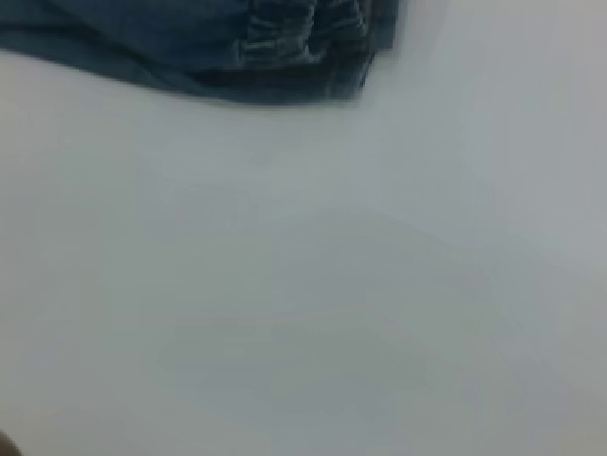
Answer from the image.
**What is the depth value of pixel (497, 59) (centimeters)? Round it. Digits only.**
61

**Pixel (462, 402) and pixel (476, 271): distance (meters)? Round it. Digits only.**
0.08

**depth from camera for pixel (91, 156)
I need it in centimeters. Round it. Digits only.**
57

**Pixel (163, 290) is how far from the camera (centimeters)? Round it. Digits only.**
52

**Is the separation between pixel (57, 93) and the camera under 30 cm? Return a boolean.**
False

